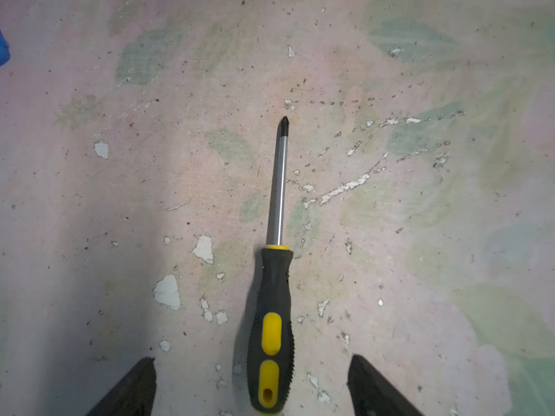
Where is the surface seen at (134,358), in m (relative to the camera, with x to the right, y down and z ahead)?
(-0.090, 0.089, 0.138)

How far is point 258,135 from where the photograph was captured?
152mm

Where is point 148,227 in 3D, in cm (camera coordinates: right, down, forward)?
(-8.5, 1.2, 14.7)

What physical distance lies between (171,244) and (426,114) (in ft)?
0.56

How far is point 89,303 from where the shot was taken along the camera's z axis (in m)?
0.14

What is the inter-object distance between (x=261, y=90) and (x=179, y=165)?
6.9 centimetres

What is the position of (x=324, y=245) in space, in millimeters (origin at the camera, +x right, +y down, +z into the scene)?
(27, 22, 146)

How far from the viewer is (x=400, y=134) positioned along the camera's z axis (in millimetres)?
153

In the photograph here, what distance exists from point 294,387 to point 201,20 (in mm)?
225

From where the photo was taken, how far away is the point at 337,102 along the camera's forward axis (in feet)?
0.51

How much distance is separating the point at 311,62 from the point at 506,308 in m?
0.17

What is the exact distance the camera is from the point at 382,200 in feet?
0.49

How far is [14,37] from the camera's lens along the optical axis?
0.16 meters

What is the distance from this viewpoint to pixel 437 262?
146 millimetres

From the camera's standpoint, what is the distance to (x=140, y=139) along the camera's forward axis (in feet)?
0.50

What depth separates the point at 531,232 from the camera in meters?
0.15

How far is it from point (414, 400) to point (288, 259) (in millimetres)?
103

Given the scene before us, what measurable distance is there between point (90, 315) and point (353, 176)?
18.6cm
